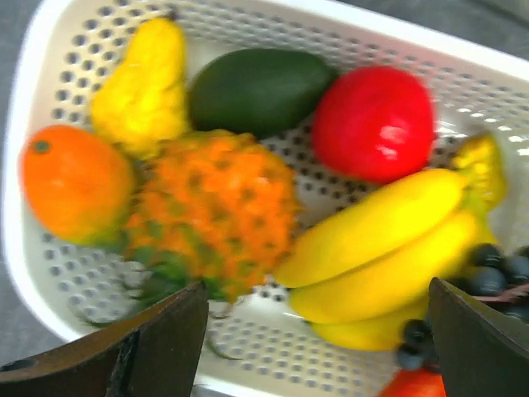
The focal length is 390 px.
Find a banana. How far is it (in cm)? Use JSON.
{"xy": [397, 214], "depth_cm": 22.7}
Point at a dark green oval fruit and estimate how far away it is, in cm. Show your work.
Location: (259, 92)
Endpoints: (256, 136), (267, 48)
Apparent size = sqrt((267 - 256)^2 + (136 - 48)^2) = 89 px
True size ≈ 5.5 cm
Distance from the camera = focal length * true size / apparent size = 390 * 5.5 / 89 = 24.1 cm
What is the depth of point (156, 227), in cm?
21.4
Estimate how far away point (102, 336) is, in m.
0.093
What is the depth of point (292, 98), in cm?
25.0
